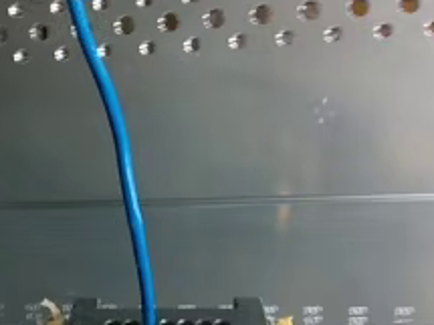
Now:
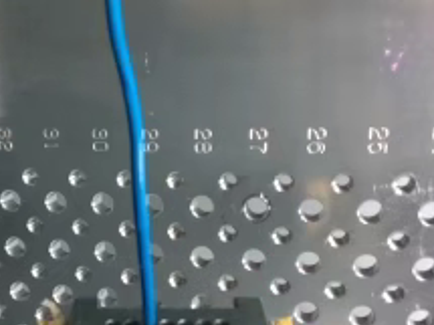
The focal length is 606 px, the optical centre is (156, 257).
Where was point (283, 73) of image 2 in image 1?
[158, 268]
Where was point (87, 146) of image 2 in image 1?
[22, 316]
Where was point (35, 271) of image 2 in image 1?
out of view
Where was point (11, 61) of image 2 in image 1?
out of view
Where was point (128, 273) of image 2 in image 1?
out of view
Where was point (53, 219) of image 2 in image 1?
out of view
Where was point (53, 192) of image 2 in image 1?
out of view
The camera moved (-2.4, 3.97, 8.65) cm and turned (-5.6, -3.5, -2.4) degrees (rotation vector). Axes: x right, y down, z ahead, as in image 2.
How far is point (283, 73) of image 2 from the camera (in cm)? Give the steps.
Same point in image 1: (158, 268)
Lens distortion: small
With the camera's turn undone = (158, 268) rotated by (5.6, 3.5, 2.4) degrees = (196, 209)
Parallax in y = 209 - 73 = 136 px
Pixels from centre = 209 - 257 = -48 px
Depth = (focal length * move down - pixels from centre * move ahead) / parallax = (606 * 3.97 - (-48) * 8.65) / 136 = (2405.82 - (-415.2)) / 136 = 2821.02 / 136 = 20.7 cm
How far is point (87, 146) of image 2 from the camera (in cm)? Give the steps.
Same point in image 1: (22, 316)
Lens distortion: small
With the camera's turn undone = (22, 316) rotated by (5.6, 3.5, 2.4) degrees = (60, 251)
Parallax in y = 251 - 146 = 105 px
Pixels from centre = 251 - 257 = -6 px
Depth = (focal length * move down - pixels from centre * move ahead) / parallax = (606 * 3.97 - (-6) * 8.65) / 105 = (2405.82 - (-51.9)) / 105 = 2457.72 / 105 = 23.4 cm
